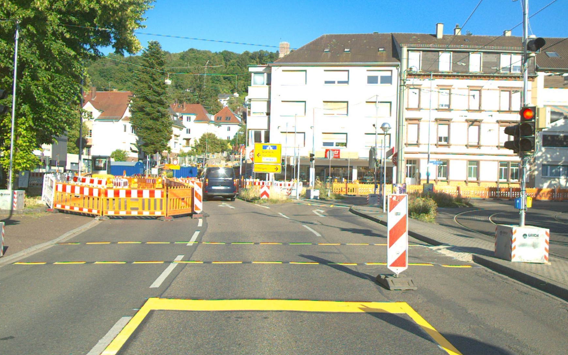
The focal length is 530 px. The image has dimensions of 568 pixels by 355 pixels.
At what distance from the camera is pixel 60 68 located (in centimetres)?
1980

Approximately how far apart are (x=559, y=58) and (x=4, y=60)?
5080 centimetres

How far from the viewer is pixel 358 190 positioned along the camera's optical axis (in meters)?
45.5

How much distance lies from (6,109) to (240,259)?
5036 millimetres

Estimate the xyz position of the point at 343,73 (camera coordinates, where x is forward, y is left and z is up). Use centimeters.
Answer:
(5216, -596, 989)

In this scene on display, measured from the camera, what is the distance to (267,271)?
8.41 metres

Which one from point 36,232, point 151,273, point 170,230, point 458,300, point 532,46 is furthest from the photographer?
point 170,230

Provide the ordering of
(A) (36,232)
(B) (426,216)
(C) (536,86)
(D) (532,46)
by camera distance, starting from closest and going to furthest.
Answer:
(D) (532,46)
(A) (36,232)
(B) (426,216)
(C) (536,86)

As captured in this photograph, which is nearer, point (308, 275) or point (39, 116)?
point (308, 275)

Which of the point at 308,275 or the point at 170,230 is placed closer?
the point at 308,275

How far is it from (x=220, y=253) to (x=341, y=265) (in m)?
2.59

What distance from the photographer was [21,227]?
47.7 ft

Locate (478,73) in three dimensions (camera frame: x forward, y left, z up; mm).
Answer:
(50586, -18877, 9602)

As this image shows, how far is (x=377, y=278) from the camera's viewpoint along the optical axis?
8.06 m

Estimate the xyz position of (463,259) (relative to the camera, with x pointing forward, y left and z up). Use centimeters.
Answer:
(1017, -349, -152)

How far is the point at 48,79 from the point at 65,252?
38.3 feet

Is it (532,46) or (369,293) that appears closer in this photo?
(369,293)

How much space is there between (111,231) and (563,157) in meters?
48.4

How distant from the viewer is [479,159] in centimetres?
5081

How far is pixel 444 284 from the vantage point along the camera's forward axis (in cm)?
754

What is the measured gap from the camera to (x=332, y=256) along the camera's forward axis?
10.1 meters

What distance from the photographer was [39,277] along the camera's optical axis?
798 cm

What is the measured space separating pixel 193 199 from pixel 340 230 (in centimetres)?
716
